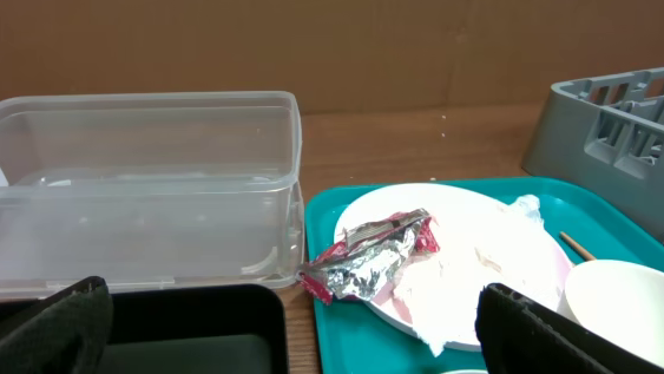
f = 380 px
(1) In a 1x2 grid whose cells are indexed by increasing x, which cell contains the bowl at 616,301, column 0 or column 1?
Solution: column 1
(2) With the least rotation, the arm should get the bowl at 616,301 off the edge of the image. Should the camera yaw left or right?
Solution: left
